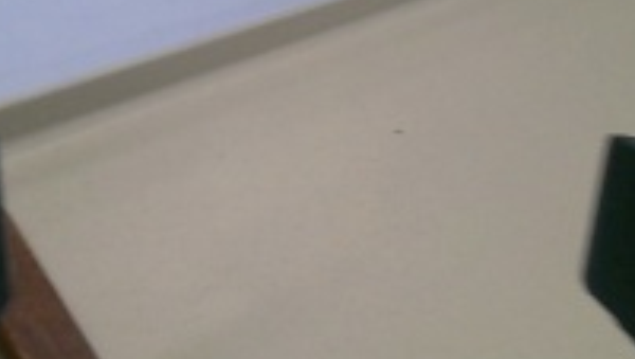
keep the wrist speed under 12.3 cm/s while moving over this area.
Query: Looking at this photo, what's the depth of the surface at [579, 236]? I need it in mm.
Result: around 226 mm
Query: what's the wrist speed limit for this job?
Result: 12.3 cm/s
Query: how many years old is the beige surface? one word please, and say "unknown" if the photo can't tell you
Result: unknown
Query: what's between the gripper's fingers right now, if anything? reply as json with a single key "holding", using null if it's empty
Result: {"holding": null}
Query: How far away does the surface at [458, 204] sit from the point where this was shot? I need it in mm.
Result: around 217 mm
Query: Depth reading at the spot near [506, 17]? I need it in mm.
Result: around 297 mm
Query: How far away from the viewer does the surface at [519, 36] sit? I need it in mm.
Result: around 291 mm
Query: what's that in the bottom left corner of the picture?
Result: a reddish-brown, wooden-looking edge
